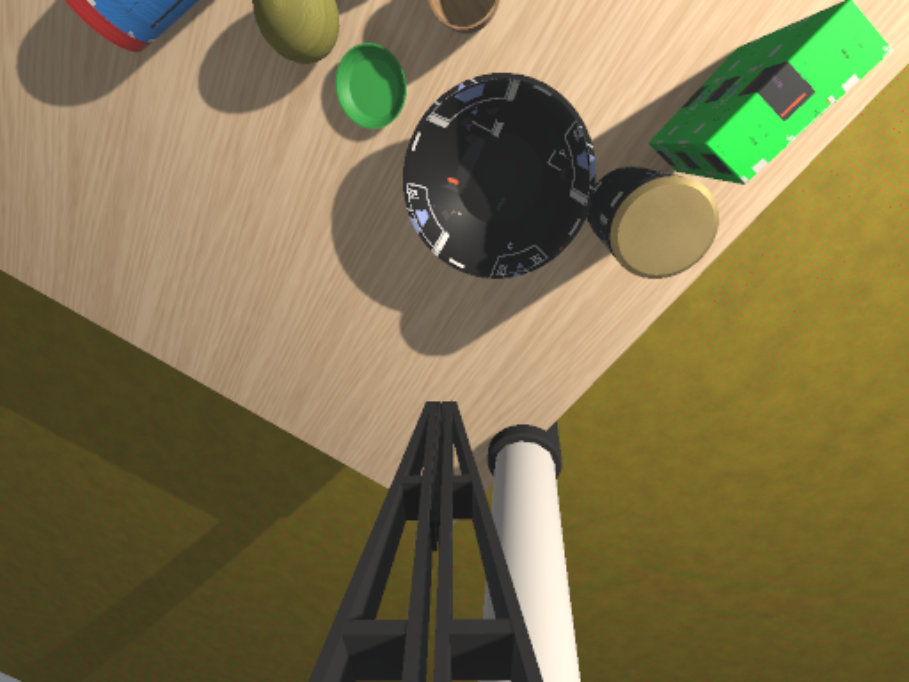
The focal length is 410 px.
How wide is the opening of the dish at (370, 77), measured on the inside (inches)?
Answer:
2.4
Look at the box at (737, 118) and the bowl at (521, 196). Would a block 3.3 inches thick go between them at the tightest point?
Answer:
No.
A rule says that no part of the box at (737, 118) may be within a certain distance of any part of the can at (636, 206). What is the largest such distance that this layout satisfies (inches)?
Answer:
0.5
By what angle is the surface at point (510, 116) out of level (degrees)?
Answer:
51
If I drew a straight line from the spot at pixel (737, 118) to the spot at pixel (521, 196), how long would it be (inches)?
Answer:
7.0
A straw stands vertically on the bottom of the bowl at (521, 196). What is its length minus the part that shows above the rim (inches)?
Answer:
2.1
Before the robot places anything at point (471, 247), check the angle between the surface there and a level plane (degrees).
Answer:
57
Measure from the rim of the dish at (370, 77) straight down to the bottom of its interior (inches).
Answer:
0.4
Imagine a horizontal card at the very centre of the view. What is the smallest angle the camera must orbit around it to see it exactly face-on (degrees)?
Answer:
27
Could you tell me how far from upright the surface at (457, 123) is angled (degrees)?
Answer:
35
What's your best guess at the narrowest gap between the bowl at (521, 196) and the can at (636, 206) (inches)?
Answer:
0.2
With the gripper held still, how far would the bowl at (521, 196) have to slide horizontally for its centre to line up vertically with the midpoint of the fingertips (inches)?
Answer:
1.6
